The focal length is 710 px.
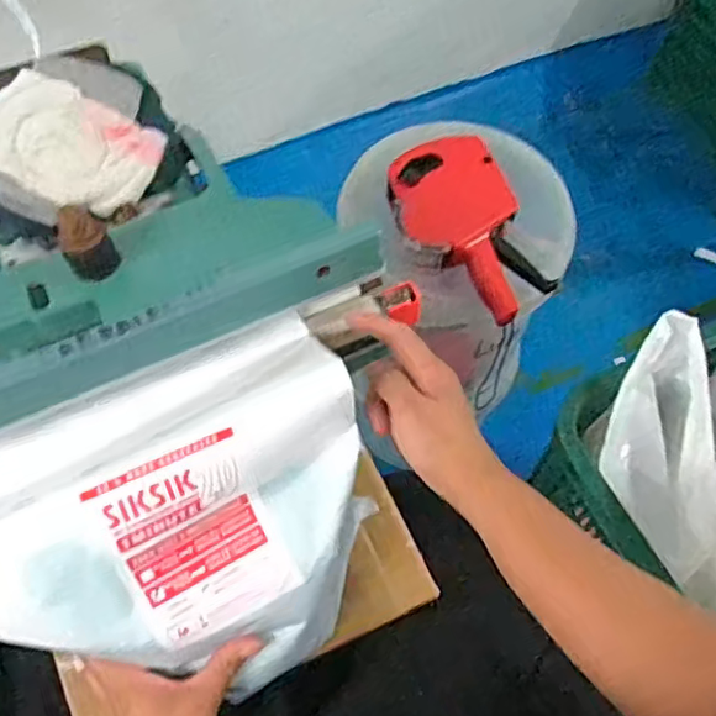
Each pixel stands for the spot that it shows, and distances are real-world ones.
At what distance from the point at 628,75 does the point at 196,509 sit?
1432mm

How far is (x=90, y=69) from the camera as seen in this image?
1.765 ft

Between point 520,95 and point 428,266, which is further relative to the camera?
point 520,95

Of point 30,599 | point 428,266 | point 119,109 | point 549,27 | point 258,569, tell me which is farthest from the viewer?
point 549,27

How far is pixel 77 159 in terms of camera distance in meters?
0.52

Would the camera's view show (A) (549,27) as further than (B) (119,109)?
Yes

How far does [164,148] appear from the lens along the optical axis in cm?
54.7

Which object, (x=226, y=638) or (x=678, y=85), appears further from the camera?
(x=678, y=85)

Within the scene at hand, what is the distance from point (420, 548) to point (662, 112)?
1276mm

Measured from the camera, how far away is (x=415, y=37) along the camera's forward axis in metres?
1.49

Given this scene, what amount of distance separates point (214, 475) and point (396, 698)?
216 millimetres

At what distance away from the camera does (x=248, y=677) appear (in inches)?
19.23

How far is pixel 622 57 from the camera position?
4.860ft

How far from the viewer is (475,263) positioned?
717 millimetres

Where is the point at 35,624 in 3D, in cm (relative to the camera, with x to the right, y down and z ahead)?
(-18.8, 15.5, 41.6)

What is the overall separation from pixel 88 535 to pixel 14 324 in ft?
0.47

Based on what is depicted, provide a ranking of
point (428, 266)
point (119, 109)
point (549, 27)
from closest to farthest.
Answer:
point (119, 109) → point (428, 266) → point (549, 27)

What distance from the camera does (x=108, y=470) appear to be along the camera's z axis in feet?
1.37

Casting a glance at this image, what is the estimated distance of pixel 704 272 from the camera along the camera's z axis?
1472 millimetres

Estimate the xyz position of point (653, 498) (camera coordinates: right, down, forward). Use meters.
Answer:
(0.248, 0.118, 0.598)

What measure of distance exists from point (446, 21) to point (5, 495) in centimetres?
133.1

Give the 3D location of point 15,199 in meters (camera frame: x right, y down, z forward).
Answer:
(-0.241, -0.112, 0.502)

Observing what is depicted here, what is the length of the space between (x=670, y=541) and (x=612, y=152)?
3.895 ft
